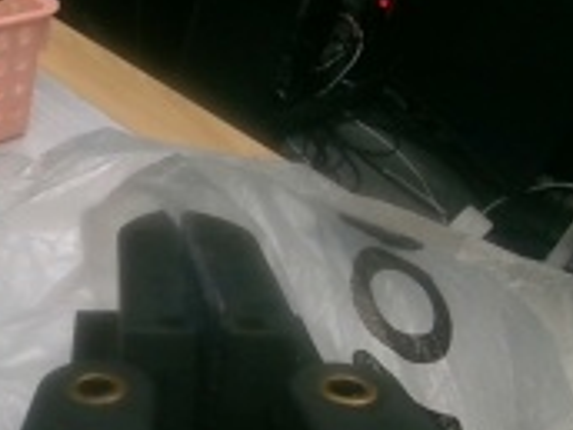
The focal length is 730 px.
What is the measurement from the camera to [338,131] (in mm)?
2002

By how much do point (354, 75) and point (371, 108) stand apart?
15.3cm

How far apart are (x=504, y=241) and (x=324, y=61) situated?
23.67 inches

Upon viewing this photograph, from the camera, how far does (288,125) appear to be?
72.11 inches

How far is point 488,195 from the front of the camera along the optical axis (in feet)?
5.960

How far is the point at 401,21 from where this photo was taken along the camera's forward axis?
78.80 inches

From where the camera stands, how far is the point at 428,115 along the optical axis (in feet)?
6.513

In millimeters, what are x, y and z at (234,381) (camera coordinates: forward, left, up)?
(79, 6, -18)

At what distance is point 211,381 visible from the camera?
81 mm

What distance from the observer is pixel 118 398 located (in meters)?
0.068

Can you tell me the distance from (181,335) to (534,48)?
1.724 meters

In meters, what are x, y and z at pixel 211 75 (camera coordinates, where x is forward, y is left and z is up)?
(1.606, 0.168, 0.305)

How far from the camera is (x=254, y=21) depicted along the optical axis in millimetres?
1538

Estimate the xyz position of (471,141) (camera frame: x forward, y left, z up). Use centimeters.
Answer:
(187.2, -42.2, 17.1)

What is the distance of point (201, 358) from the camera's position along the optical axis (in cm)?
8.3
